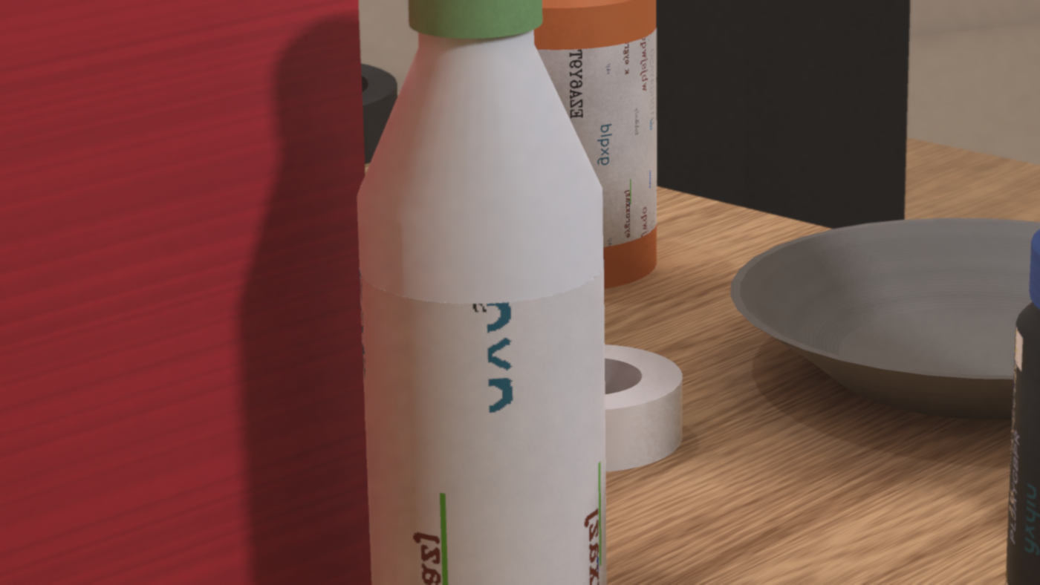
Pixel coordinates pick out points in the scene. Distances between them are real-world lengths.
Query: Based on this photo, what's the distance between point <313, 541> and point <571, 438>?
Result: It comes to 86mm.
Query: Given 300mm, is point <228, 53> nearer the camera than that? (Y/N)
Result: N
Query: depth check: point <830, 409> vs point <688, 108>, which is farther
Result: Farther: point <688, 108>
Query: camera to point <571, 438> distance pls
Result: Roughly 633mm from the viewpoint.
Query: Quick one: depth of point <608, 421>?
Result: Close to 786mm.
